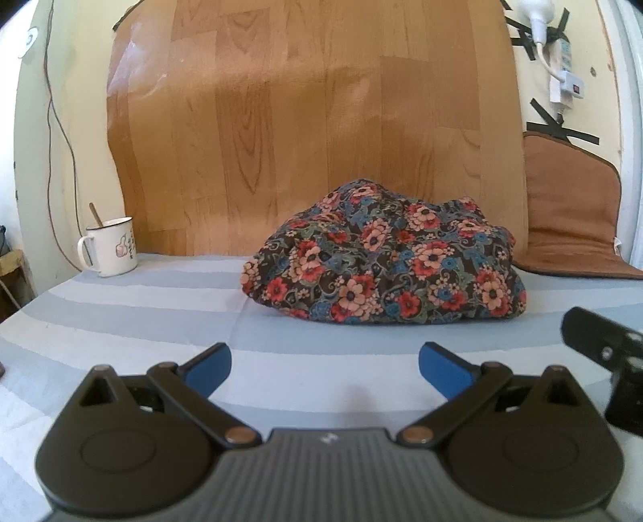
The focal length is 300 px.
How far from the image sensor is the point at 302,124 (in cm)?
46.4

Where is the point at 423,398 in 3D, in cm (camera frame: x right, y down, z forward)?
(6.5, 8.6, 18.5)

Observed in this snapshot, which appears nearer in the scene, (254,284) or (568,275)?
(254,284)

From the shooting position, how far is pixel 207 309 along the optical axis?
0.312 metres

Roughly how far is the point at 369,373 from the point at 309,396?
0.050 m

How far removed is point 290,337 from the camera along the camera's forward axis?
0.262 m

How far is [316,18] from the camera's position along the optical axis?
0.376m

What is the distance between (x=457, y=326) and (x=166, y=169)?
549 millimetres

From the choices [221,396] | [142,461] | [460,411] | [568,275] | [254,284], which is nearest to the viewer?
[142,461]

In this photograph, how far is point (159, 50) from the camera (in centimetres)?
38.8

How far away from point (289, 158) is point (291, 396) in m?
0.411

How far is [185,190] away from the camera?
50.9 centimetres

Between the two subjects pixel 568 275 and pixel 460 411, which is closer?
pixel 460 411

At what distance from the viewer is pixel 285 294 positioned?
283 millimetres

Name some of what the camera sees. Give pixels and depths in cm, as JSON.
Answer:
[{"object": "striped worktop", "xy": [161, 313], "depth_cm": 29.9}, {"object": "floral cloth", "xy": [386, 261], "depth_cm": 28.2}, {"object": "wood-grain panel", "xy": [306, 120], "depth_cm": 46.1}, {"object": "brown mat", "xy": [571, 225], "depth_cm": 47.7}, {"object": "white mug", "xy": [113, 247], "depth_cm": 41.2}]

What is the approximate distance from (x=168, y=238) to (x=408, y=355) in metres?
0.517

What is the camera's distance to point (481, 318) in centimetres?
27.1

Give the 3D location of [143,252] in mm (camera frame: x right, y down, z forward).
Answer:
(-395, -44, 556)
